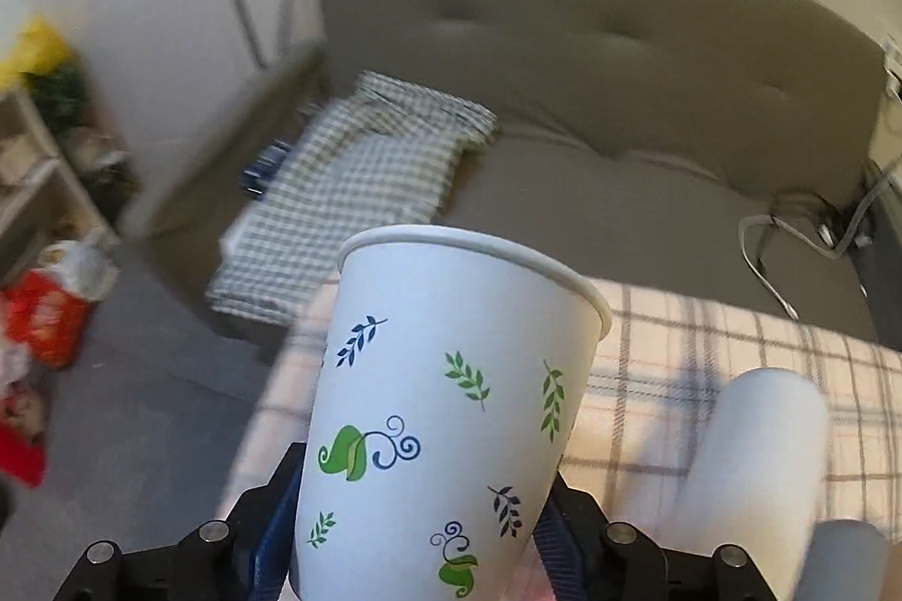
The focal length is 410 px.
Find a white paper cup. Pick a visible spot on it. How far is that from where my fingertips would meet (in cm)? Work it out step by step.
Where the fingertips would meet: pixel (421, 458), depth ~ 12.9 cm
White paper cup: pixel (460, 350), depth ~ 7.5 cm
Forward = object depth - fingertip depth = 7.5 - 12.9 = -5.4 cm
Right of the fingertips ~ 0.7 cm
Down from the fingertips ~ -3.6 cm
Distance = sqrt(forward**2 + right**2 + down**2) = sqrt((-5.4)**2 + 0.7**2 + (-3.6)**2) = 6.5 cm
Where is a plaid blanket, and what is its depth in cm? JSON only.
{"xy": [379, 158], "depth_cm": 56.7}
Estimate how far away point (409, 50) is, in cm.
61.6
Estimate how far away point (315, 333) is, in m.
0.236
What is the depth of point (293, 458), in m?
0.101
